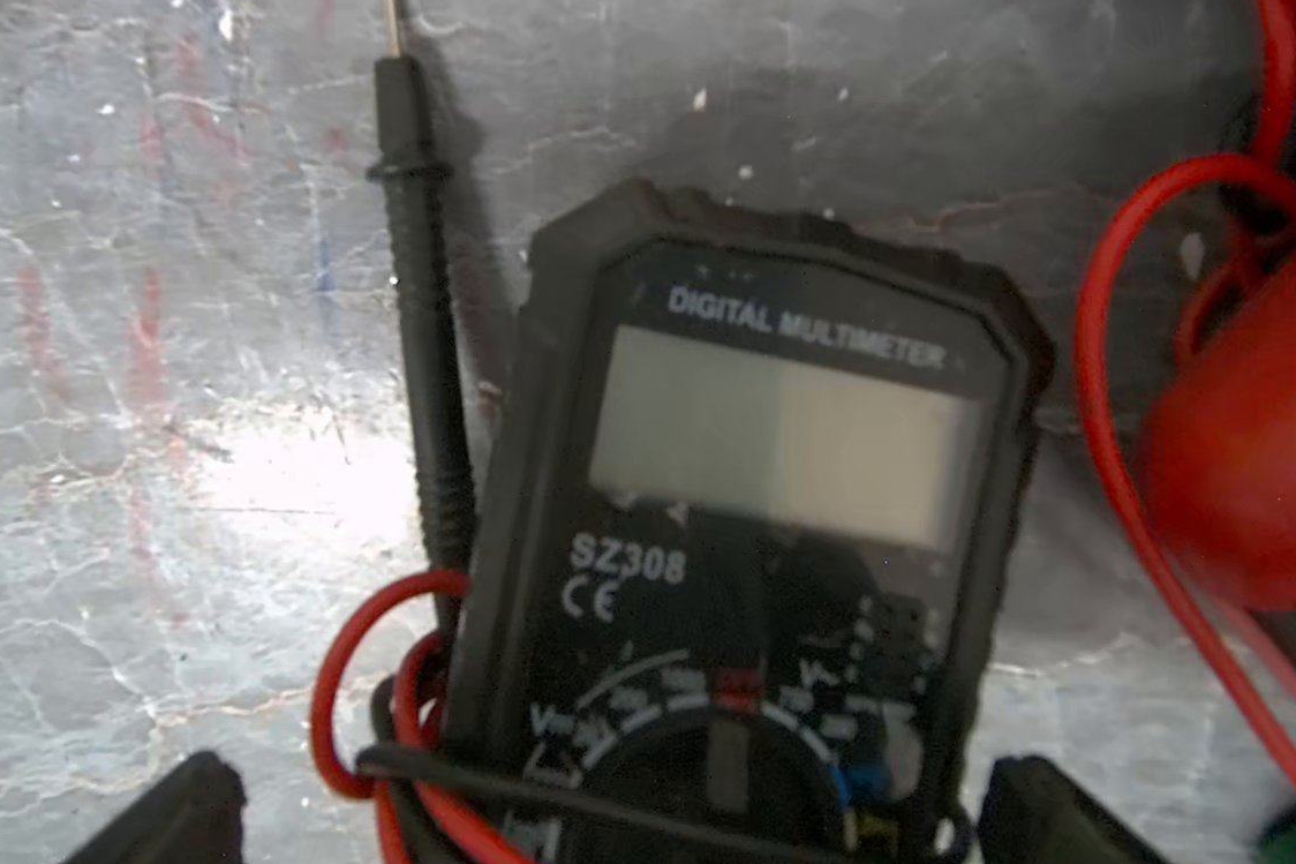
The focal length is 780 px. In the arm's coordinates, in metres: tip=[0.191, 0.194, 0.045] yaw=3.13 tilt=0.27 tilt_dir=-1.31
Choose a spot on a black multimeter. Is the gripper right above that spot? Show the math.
Black multimeter: at (770, 432)
Spot straight below the gripper: (633, 787)
Error right in the image ≈ 0.015 m
Error up in the image ≈ 0.043 m
Image right, in the arm's axes = (cos(yaw), sin(yaw)) = (cos(3.13), sin(3.13)) = (-1.000, 0.012)
Image up, in the arm's axes = (-sin(yaw), cos(yaw)) = (-0.012, -1.000)
Move = error right * image right + error up * image up = 0.015 * (-1.000, 0.012) + 0.043 * (-0.012, -1.000) = (-0.016, -0.043) m
Target = tip + move = (0.191, 0.194) + (-0.016, -0.043) = (0.175, 0.151) m
Length of the move = sqrt((-0.016)^2 + (-0.043)^2) = 0.046 m
Lined up (within 0.02 m)? 0.046 >= 0.02, so no
